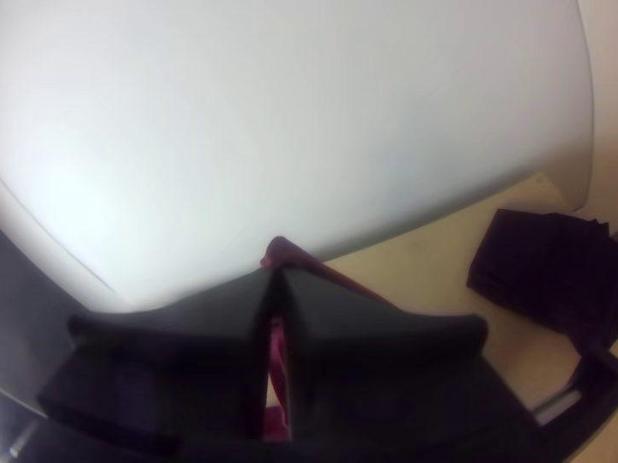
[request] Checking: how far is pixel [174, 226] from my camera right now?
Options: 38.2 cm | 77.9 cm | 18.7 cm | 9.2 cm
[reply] 77.9 cm
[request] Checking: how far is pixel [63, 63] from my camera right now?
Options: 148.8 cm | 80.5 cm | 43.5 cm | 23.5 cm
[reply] 43.5 cm
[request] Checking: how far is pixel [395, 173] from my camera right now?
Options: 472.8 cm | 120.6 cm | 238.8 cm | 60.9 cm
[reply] 60.9 cm
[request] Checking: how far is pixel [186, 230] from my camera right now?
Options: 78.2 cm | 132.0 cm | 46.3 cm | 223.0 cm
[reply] 78.2 cm
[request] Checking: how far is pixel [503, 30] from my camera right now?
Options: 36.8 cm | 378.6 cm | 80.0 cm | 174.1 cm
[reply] 36.8 cm
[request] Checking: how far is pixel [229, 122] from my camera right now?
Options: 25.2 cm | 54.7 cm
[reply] 54.7 cm
